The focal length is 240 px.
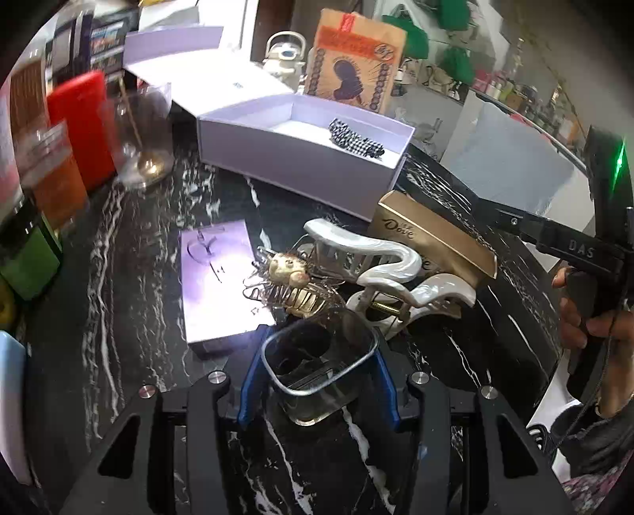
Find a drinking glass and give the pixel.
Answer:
(143, 139)

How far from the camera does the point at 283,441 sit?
0.099 metres

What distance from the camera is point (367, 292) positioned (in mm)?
130

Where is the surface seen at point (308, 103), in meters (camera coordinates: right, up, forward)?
(-0.014, 0.289, 0.356)

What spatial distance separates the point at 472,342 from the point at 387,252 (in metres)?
0.100

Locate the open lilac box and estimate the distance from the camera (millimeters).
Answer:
[301, 159], 206 millimeters

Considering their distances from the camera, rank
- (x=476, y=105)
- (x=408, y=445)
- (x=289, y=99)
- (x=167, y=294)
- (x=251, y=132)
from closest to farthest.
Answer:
(x=408, y=445) < (x=167, y=294) < (x=251, y=132) < (x=289, y=99) < (x=476, y=105)

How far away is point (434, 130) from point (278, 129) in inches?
85.73

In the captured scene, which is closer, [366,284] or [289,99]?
[366,284]

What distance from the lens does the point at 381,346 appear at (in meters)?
0.097

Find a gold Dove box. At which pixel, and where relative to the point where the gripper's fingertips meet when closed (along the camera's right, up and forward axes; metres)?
(436, 242), offset (0.081, 0.052, 0.018)

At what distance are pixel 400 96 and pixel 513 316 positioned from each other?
2.346m

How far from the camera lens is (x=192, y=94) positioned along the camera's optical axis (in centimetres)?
22.2

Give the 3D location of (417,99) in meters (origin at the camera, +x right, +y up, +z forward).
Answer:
(0.987, 1.655, 1.810)

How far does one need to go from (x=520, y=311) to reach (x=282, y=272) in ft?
0.778

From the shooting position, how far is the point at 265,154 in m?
0.217

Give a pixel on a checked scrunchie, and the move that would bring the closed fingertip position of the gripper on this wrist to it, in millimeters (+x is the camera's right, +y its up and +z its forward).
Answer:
[357,139], offset (59, 219, 179)

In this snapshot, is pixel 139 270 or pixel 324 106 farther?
pixel 324 106

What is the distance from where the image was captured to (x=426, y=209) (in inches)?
6.67

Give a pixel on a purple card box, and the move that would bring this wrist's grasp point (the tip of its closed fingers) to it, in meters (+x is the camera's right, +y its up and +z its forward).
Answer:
(218, 283), offset (-0.055, 0.026, 0.000)

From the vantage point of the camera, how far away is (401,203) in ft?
0.551

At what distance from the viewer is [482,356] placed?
0.475 ft

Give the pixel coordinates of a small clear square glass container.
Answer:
(319, 363)
